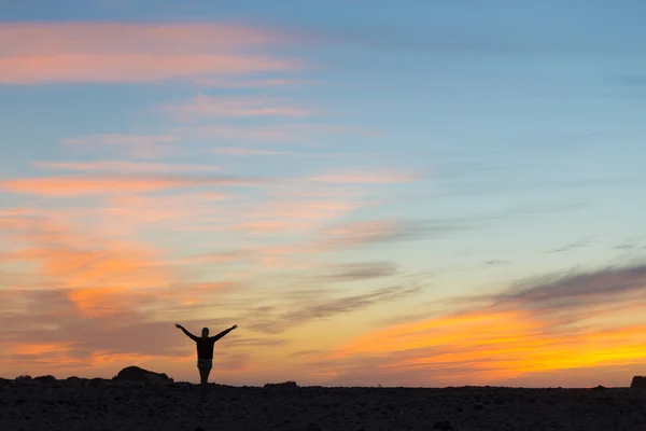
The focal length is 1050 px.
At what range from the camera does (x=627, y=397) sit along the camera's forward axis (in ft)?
135

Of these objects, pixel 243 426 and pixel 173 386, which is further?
pixel 173 386

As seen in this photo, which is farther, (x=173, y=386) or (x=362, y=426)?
(x=173, y=386)

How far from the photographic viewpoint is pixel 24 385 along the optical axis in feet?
131

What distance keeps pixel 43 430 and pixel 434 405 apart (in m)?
14.1

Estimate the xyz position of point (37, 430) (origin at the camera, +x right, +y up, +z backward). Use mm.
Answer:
(-9044, -6796, -33250)

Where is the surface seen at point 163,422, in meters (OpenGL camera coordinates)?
(-5.33, -6.91, -35.06)

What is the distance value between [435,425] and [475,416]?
2.39m

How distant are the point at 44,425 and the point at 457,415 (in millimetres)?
14135

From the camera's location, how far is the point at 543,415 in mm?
37562

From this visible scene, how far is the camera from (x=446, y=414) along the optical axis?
37.3 metres

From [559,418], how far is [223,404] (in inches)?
475

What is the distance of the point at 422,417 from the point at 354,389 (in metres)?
7.00

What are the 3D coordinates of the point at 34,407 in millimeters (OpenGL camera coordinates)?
(-9831, -6560, -35875)

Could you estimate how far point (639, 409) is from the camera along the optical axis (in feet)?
127

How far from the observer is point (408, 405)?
38719mm

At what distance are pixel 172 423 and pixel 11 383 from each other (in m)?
9.15

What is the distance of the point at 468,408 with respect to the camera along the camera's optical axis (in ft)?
126

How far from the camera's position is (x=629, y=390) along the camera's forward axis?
145 feet

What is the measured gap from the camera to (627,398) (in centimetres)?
4069

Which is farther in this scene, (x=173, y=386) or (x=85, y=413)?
(x=173, y=386)
